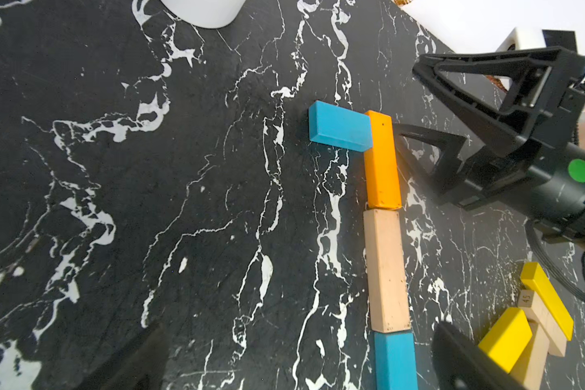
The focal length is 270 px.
fingertips → the yellow block at (383, 188)	17.1 cm
the tan block at (388, 300) horizontal side vs hand	right
approach-axis distance from the fingertips to the tan block at (388, 300)	9.1 cm
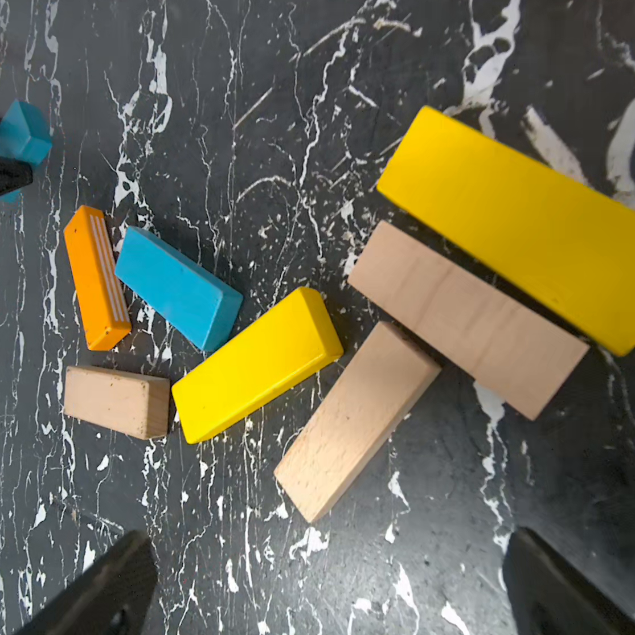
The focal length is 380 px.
fingertips → the long yellow block at (602, 264)	9.9 cm
the small tan block at (389, 373) horizontal side vs hand	right
approach-axis distance from the fingertips to the orange block at (105, 316)	14.8 cm
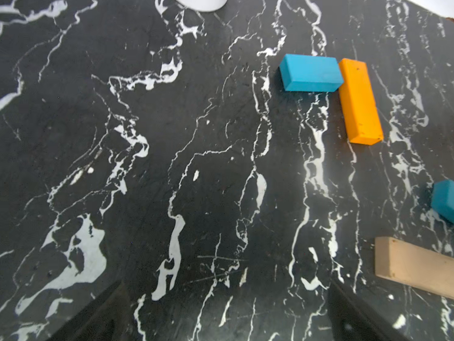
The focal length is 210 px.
fingertips → the orange block at (357, 100)	20.8 cm
the teal block at (308, 72) horizontal side vs hand	right
approach-axis distance from the fingertips to the teal block at (308, 72)	15.9 cm
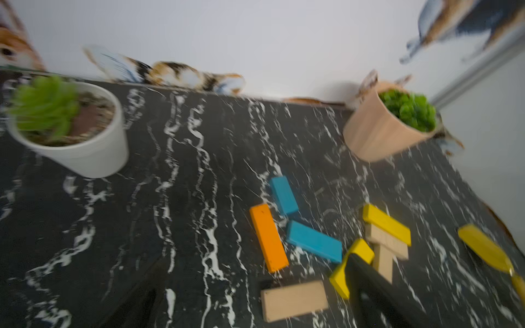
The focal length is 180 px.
fingertips → the orange block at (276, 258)	18.5 cm
